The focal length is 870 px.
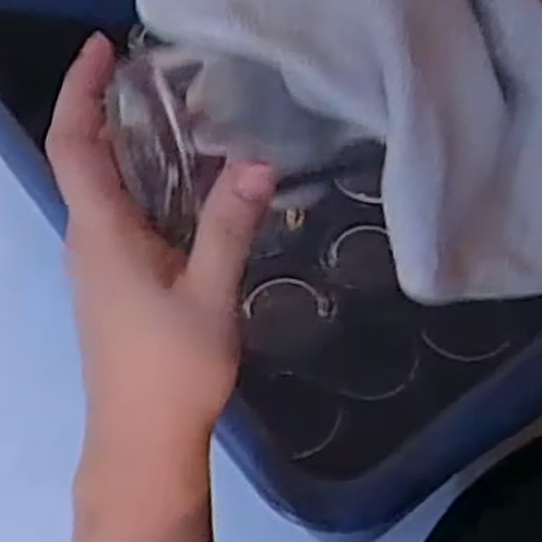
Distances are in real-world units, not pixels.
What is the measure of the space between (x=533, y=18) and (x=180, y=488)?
20.4 centimetres

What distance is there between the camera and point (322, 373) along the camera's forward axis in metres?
0.56

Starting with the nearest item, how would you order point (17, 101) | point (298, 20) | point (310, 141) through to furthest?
point (298, 20) → point (310, 141) → point (17, 101)

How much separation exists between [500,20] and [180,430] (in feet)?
0.59

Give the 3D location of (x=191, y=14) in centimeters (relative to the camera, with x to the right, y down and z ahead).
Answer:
(-2.8, -8.9, 29.4)

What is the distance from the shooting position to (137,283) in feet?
0.93

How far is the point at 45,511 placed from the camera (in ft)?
1.76

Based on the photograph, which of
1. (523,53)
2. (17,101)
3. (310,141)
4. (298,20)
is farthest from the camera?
(17,101)

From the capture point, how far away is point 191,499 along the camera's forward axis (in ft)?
0.96

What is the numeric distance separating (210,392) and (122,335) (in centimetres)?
3.5

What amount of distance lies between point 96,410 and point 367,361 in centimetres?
28.7

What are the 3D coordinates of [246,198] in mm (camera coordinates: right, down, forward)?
(-8, -23, 275)

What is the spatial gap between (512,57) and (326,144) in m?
0.08

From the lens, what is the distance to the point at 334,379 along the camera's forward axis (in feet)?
1.84

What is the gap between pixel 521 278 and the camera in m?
0.35

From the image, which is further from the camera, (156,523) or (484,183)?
(484,183)

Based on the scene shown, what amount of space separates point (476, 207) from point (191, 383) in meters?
0.13

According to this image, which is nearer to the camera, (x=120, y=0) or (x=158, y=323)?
(x=158, y=323)

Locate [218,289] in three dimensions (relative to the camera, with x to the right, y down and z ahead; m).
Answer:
(-0.017, 0.006, 0.288)

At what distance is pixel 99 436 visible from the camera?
0.977 feet

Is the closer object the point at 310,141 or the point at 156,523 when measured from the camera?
the point at 156,523

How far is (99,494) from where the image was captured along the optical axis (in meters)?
0.30

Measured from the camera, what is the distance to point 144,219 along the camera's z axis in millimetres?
293
